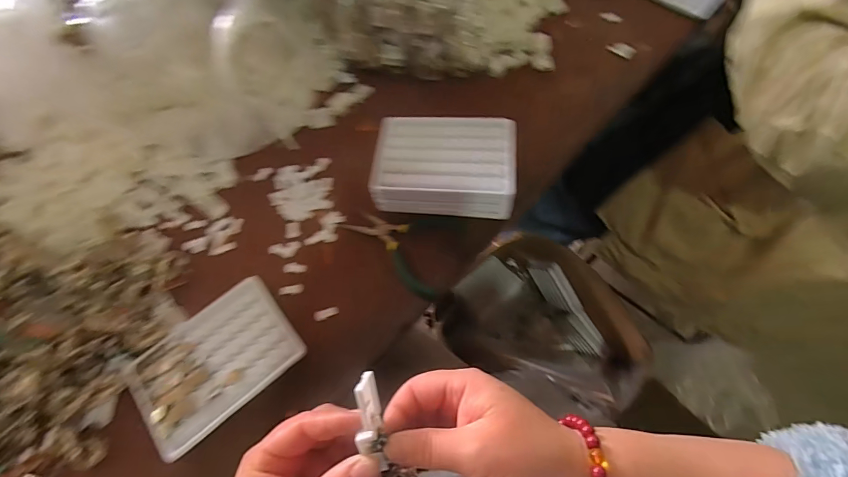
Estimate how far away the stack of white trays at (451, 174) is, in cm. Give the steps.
Endpoints: (370, 170), (516, 169)
Physical size ≈ 14.9 cm
Size in pixels = √((516 − 370)² + (170 − 169)²) = 146 px
Focal length ≈ 390 px
Depth = focal length × physical size / size in pixels = 390 × 14.9 / 146 = 39.8 cm
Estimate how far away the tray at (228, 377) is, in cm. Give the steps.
Endpoints: (143, 421), (282, 311)
Physical size ≈ 15.5 cm
Size in pixels = √((282 − 143)² + (421 − 311)²) = 177 px
Depth = focal length × physical size / size in pixels = 390 × 15.5 / 177 = 34.2 cm
